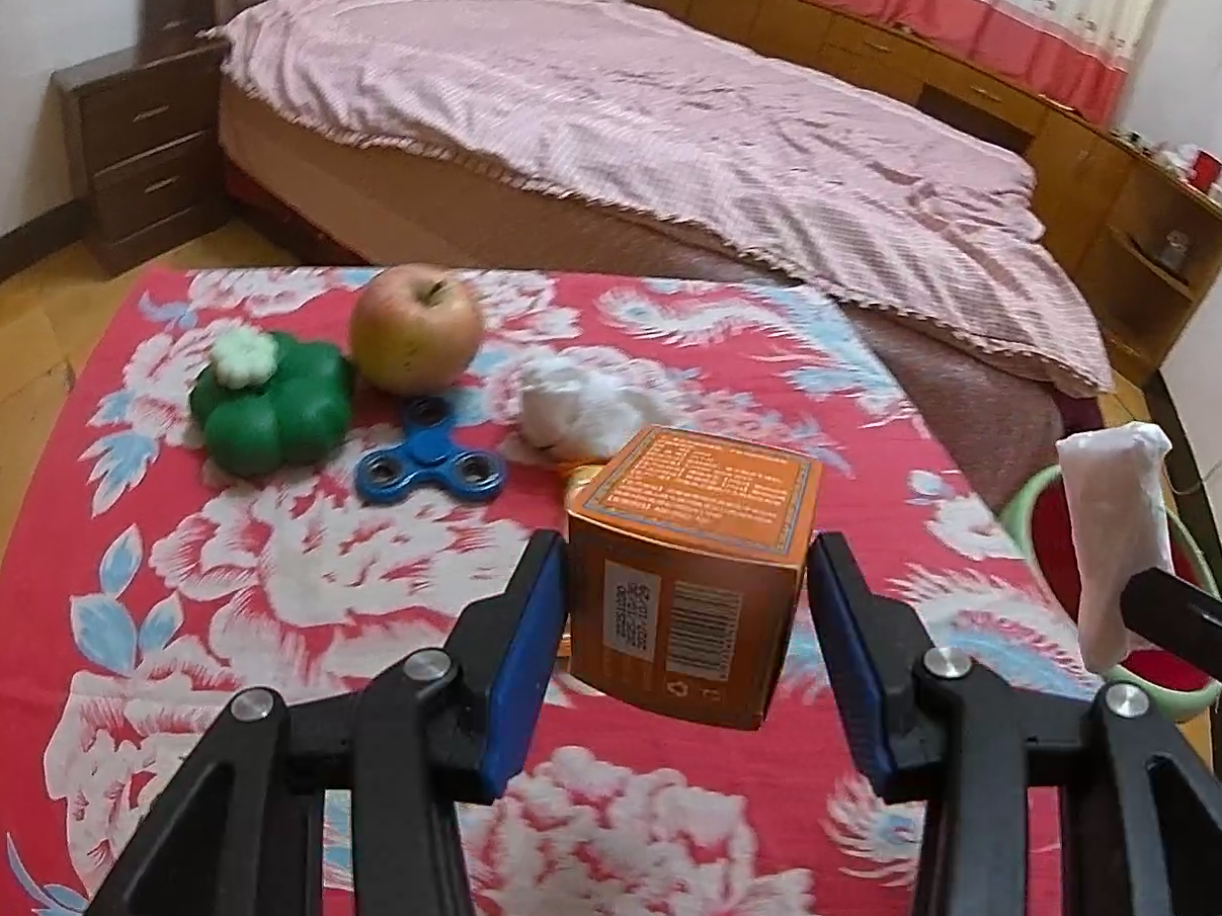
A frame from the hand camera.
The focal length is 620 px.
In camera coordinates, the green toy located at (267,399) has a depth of 24.8cm.
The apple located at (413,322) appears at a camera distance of 27.7cm.
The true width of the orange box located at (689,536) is 4.2cm.
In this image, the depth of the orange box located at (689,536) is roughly 10.6cm.
